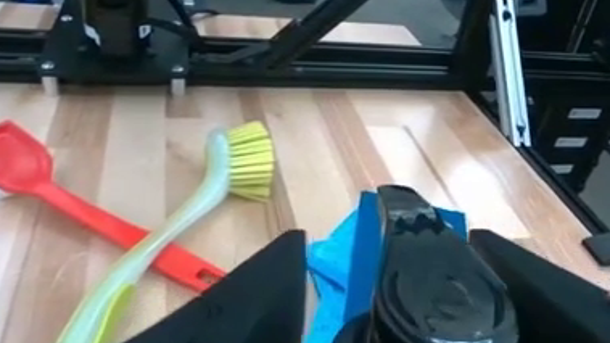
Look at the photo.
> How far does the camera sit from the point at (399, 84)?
around 552 mm
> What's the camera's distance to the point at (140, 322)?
around 289 mm
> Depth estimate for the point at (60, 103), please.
around 454 mm
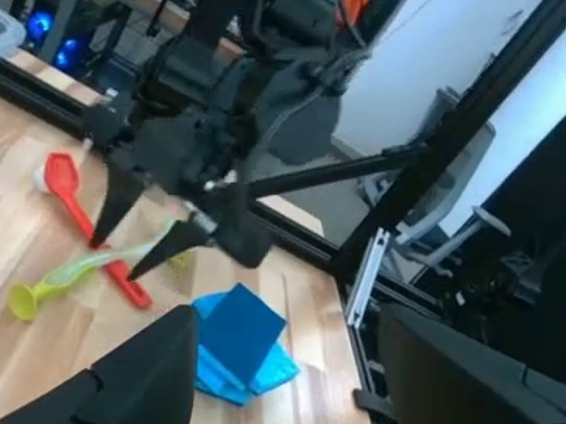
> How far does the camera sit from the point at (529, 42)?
around 632 mm
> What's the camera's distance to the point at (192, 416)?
around 403 mm
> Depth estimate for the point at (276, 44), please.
around 367 mm
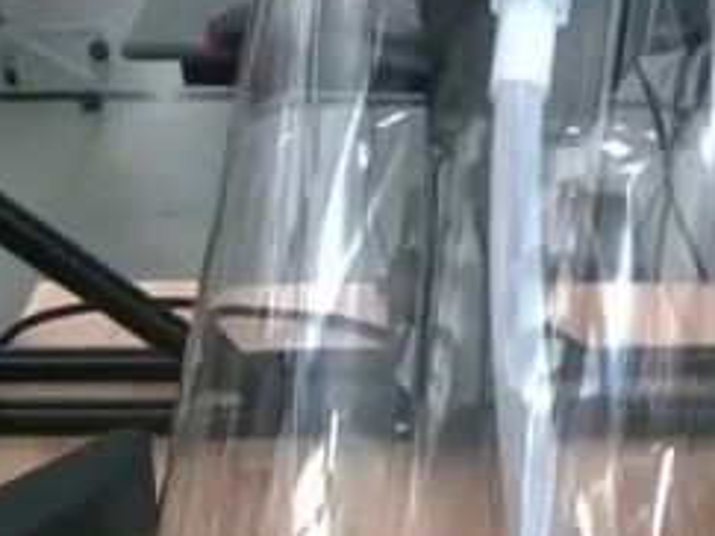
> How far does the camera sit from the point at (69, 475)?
around 92 mm
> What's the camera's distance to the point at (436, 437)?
around 99 mm
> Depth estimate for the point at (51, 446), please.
around 696 mm
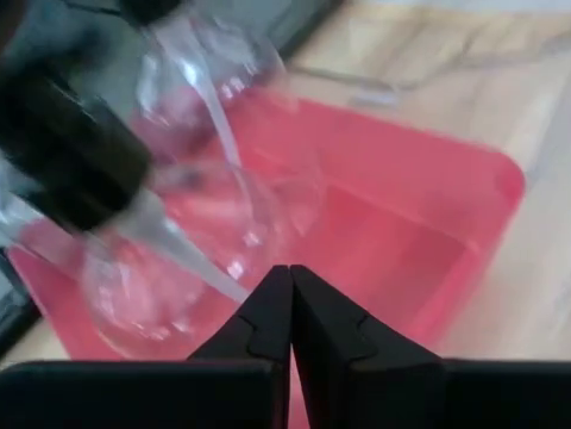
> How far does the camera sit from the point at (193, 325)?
around 225 mm
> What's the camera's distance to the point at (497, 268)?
around 202 mm
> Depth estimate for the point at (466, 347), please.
around 186 mm
